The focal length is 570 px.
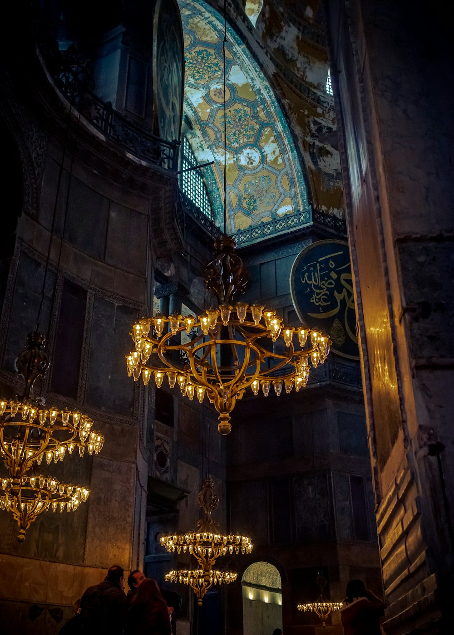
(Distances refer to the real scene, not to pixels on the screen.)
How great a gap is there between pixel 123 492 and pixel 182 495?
3329mm

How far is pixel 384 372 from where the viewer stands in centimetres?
260

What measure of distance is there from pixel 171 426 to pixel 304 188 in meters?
7.28

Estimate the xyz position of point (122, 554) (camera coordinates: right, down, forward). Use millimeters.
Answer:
(-1249, 2831, 6816)

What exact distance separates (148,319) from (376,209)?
3.17m

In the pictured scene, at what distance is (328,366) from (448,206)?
10653 millimetres

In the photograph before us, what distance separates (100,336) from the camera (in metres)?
7.77

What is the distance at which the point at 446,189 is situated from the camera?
240 centimetres

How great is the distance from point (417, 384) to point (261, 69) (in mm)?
13808

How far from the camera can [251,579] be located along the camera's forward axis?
41.2 ft

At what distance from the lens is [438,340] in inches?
82.1

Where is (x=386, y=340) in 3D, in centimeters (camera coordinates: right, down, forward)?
(70, 10, 251)

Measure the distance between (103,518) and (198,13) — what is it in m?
11.3

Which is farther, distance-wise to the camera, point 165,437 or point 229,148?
point 229,148

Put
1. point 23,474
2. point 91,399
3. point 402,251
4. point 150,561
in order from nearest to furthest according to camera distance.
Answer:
point 402,251
point 23,474
point 91,399
point 150,561

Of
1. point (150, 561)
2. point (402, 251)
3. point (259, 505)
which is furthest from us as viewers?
point (259, 505)

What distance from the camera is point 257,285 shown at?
47.8ft

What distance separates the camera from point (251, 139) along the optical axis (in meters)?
15.1

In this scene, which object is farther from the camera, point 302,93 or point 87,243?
point 302,93

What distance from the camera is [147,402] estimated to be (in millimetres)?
8391

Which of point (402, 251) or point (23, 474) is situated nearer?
point (402, 251)

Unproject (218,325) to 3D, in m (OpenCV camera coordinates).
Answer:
(-0.08, 0.08, 5.58)

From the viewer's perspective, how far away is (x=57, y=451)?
18.4ft
